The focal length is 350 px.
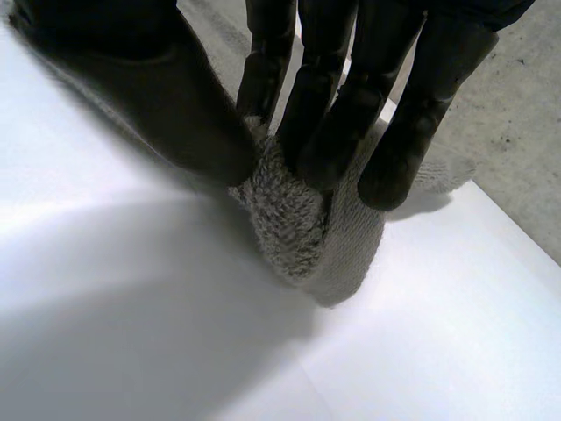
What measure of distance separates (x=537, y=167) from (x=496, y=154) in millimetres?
58

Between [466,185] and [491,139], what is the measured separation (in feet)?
0.30

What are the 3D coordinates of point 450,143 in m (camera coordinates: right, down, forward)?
(0.296, -0.110, 0.588)

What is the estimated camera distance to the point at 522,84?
51.4 centimetres

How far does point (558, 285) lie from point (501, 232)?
8.7 centimetres

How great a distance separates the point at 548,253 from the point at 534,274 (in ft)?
0.48

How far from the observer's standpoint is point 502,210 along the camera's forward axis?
20.85 inches

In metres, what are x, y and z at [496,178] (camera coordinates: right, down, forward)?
(0.351, -0.047, 0.549)

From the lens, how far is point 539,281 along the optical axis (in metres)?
0.41

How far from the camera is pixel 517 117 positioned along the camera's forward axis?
52.2cm

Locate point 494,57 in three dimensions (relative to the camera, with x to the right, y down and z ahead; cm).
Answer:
(33.8, -23.4, 53.2)

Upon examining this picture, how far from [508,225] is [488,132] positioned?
15.6 cm

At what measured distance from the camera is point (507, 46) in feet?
1.71

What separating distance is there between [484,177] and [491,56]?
0.19 m

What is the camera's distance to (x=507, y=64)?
20.56 inches

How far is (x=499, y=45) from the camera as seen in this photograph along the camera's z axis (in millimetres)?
527

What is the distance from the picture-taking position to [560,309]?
0.37 m

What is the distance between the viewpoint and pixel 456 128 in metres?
0.58
